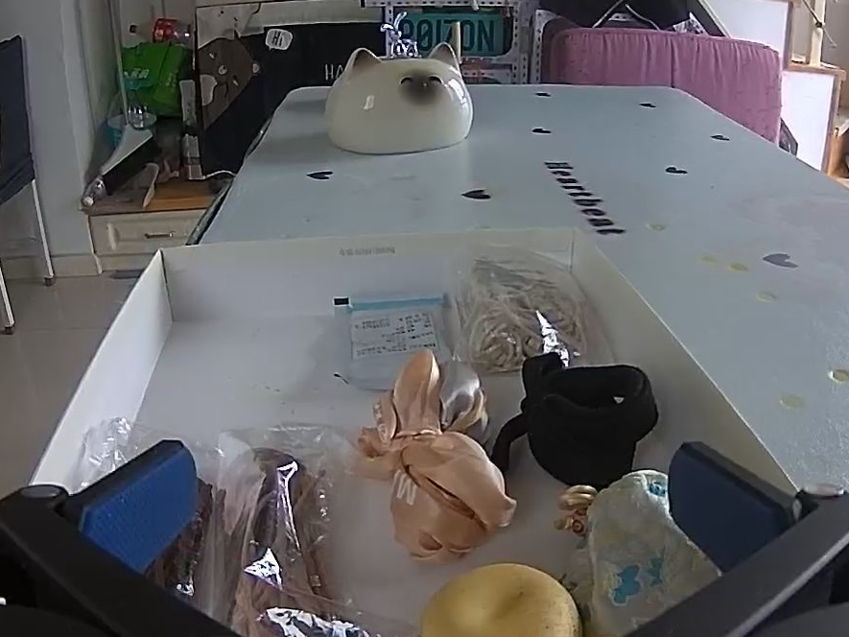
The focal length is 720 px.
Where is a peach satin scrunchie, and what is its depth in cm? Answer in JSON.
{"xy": [435, 464], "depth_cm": 26.3}
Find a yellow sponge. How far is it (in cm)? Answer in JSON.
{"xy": [499, 608], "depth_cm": 19.9}
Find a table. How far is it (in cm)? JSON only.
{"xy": [722, 196], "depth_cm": 70.0}
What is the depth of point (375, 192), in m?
0.701
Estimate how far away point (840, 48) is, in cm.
260.8
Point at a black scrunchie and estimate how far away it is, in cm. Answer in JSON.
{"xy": [588, 416], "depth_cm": 28.7}
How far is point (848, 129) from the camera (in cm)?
274.8
